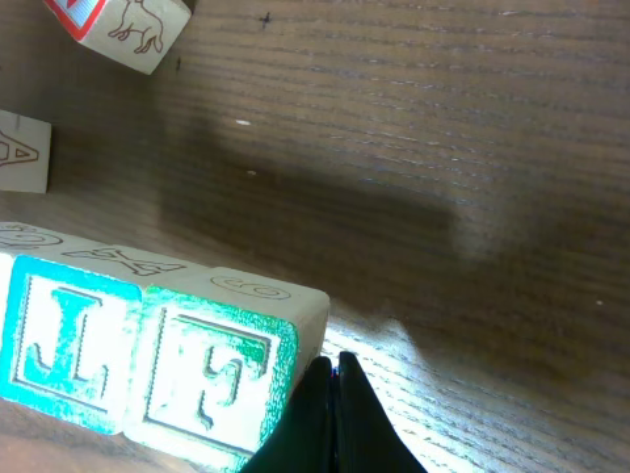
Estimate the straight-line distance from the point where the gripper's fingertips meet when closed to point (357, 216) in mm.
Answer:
53

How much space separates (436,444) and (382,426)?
6.5 centimetres

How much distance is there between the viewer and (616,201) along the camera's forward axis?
10.1 cm

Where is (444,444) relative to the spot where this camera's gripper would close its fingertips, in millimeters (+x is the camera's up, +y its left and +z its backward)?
(-23, -34, -21)

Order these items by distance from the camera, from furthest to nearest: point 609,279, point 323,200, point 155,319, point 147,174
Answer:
point 147,174, point 323,200, point 609,279, point 155,319

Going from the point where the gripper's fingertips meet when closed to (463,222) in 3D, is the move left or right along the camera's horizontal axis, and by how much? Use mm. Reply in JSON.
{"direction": "right", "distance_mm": 39}

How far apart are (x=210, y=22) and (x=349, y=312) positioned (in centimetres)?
11.2

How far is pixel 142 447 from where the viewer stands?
159 millimetres

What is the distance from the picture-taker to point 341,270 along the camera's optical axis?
0.129 metres

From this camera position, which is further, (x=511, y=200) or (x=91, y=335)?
(x=511, y=200)

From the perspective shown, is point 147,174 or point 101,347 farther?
point 147,174

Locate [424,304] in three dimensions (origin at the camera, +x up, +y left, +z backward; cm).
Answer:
(-1.9, -3.1, -11.9)

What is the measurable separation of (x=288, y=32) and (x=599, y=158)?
0.099 metres

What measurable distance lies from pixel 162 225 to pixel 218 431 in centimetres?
10.0

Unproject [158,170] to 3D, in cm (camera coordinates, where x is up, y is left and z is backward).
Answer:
(2.5, 5.8, -15.9)

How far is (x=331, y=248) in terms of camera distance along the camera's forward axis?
13.1 centimetres

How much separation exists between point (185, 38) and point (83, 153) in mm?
64

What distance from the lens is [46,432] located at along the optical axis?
18.0 cm

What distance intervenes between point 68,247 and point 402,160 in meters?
0.089

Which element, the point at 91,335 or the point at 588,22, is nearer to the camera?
the point at 91,335

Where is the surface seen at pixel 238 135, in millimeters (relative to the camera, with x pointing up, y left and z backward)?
(34, 26, -145)

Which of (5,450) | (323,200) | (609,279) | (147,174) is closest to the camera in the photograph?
(609,279)

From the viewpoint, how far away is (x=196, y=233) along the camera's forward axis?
151 mm

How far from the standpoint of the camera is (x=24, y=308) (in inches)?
3.41

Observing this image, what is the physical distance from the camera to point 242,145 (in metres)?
0.145

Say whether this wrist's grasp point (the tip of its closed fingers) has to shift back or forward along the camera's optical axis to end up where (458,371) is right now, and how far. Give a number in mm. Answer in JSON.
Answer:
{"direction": "forward", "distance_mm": 20}

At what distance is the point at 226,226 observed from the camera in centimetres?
14.6
